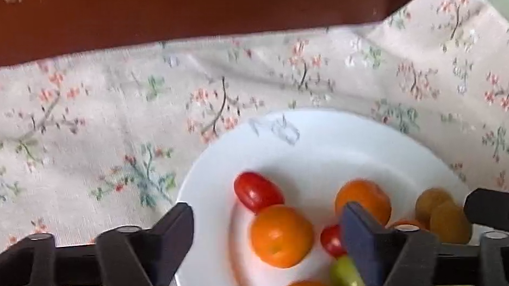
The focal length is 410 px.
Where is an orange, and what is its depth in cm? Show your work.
Position in the image: (282, 234)
Edges: (256, 214), (304, 257)
Apparent size = √((304 - 256)² + (257 - 214)²) = 64 px
Actual size ≈ 3.3 cm
Depth = focal length · actual size / apparent size = 410 · 3.3 / 64 = 21.1 cm
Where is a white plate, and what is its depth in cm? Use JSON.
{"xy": [309, 153], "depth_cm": 26.3}
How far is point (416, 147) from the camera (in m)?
0.281
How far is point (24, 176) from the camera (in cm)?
20.5
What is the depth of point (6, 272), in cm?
7.1
